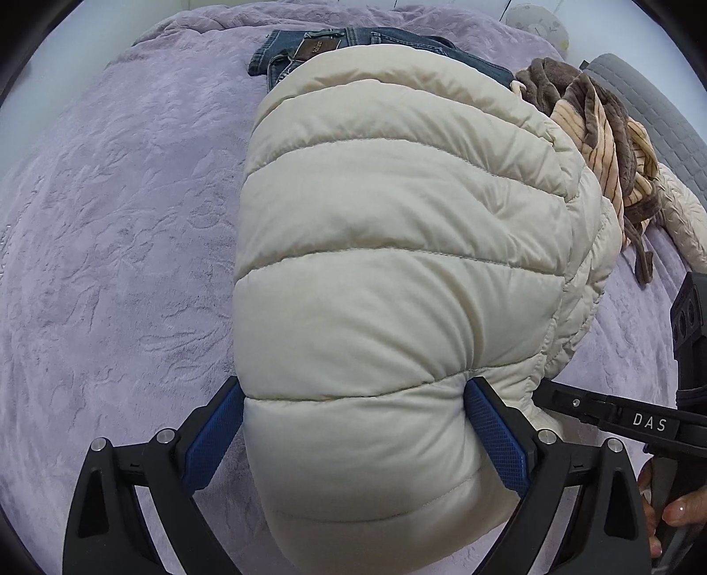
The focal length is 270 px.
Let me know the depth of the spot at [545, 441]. 6.2 cm.
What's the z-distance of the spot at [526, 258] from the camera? 9.6 cm.
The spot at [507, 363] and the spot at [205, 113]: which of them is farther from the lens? The spot at [205, 113].
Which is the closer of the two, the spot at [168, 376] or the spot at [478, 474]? The spot at [478, 474].
